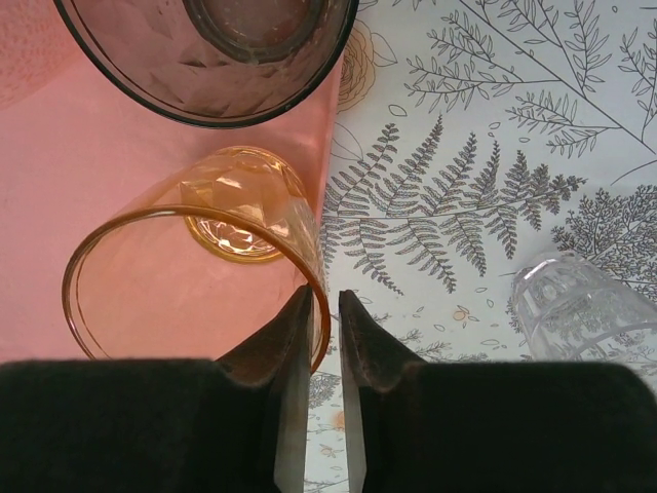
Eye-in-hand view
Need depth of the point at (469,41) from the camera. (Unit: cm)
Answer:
About 17.0 centimeters from the camera.
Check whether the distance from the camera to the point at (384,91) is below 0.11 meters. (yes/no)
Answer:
No.
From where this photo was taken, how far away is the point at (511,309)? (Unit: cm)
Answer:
24.2 centimeters or so.
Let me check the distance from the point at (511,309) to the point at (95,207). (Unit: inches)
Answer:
About 9.4 inches apart.
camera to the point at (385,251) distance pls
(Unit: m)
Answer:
It's roughly 0.222 meters from the lens.
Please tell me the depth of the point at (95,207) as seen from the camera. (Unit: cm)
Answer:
Its depth is about 20.6 centimeters.
